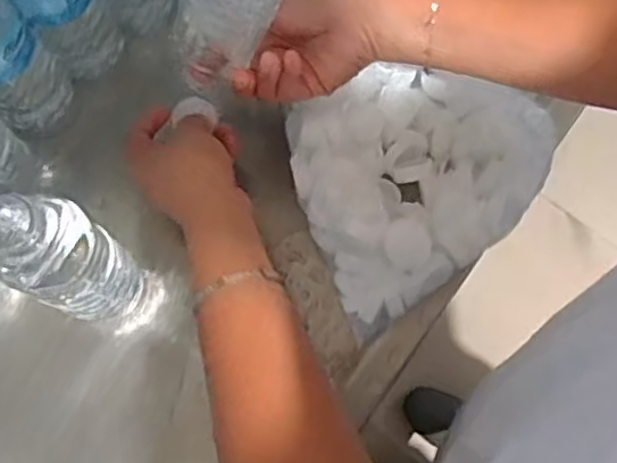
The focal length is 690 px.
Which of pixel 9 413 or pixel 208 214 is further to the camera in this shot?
pixel 9 413

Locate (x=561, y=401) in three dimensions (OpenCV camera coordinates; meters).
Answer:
(0.109, 0.072, 0.292)

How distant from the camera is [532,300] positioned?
1.42m

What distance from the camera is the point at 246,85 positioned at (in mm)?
449

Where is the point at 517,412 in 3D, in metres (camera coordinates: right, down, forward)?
(0.098, 0.085, 0.321)

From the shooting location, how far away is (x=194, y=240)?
416 mm

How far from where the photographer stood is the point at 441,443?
51.58 inches

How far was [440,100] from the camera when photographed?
0.52m

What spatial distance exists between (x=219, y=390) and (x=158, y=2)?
0.34 meters

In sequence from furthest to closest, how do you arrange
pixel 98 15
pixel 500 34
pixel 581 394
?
pixel 98 15, pixel 500 34, pixel 581 394

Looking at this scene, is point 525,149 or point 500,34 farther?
point 525,149

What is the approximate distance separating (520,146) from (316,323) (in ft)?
0.65

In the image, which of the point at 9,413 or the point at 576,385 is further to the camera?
the point at 9,413

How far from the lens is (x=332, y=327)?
19.88 inches

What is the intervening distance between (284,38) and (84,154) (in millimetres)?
236

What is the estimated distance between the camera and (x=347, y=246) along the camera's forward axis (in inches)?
18.99

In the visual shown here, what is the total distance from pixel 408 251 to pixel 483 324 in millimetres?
992

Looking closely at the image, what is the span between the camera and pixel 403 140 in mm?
518

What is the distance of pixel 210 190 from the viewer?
43.3 cm

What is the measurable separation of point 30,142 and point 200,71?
19.3 centimetres

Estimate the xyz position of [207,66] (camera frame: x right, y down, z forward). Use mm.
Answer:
(-65, -108, 451)

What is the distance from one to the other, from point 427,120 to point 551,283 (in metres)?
1.02

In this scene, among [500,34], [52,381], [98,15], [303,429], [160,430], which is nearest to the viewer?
[303,429]
